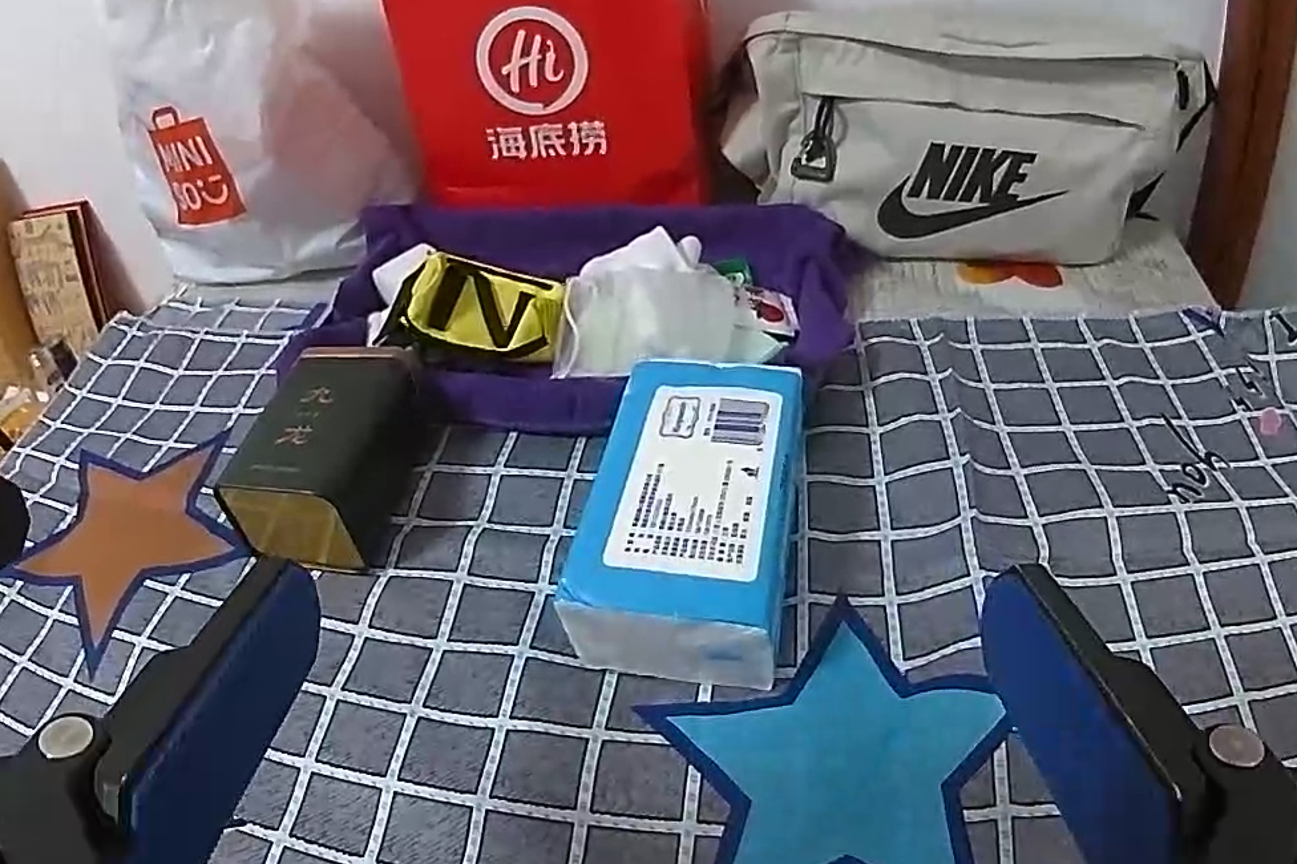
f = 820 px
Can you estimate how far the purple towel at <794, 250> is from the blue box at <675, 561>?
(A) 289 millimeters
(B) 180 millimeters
(A)

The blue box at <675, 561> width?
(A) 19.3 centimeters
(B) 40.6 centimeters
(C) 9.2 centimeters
(C)

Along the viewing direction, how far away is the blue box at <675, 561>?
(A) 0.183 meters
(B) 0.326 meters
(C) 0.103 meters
(B)

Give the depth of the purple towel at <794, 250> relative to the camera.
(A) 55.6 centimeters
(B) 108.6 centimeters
(A)

